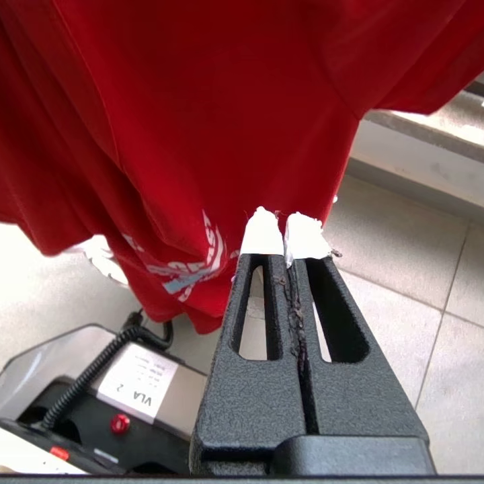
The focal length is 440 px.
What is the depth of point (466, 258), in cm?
102.6
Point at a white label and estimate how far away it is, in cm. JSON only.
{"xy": [136, 382], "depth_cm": 69.5}
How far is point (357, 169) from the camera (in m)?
1.058
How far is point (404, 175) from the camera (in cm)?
100.6
